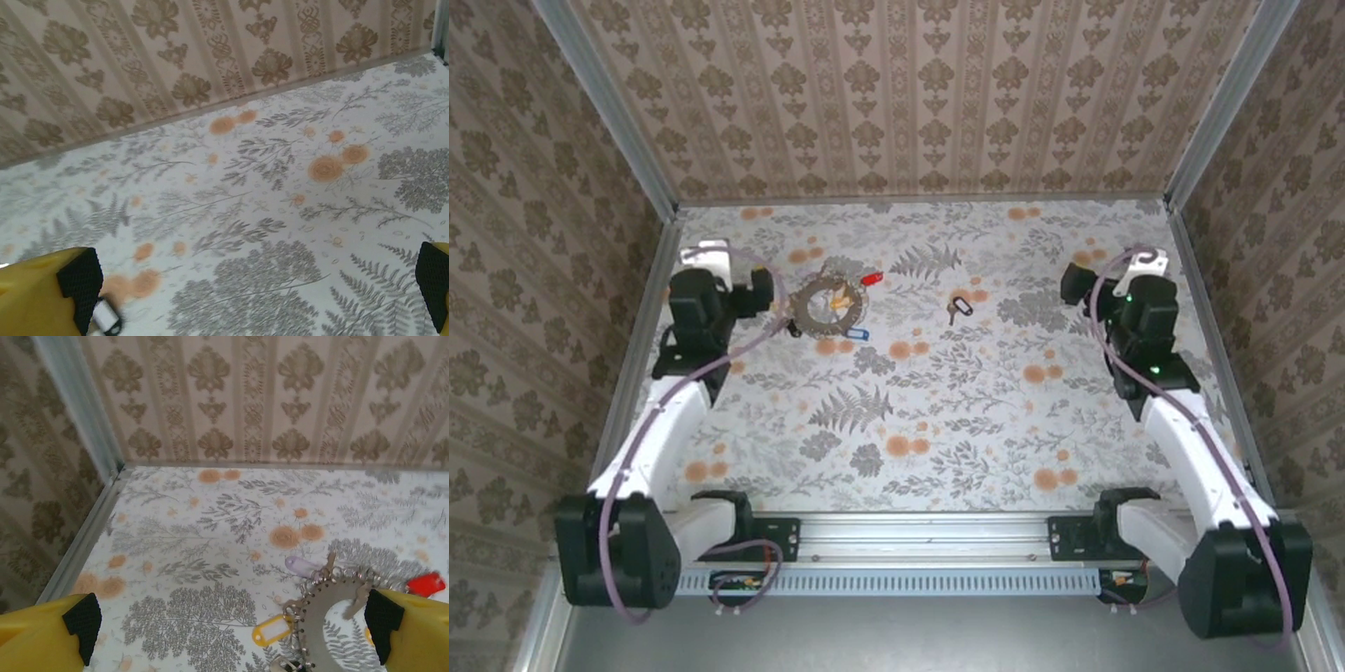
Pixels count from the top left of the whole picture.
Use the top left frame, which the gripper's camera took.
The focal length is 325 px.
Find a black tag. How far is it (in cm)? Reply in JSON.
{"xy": [107, 317], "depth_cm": 33.0}
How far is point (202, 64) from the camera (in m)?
0.519
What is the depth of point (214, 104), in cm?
56.6
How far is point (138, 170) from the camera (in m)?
0.476
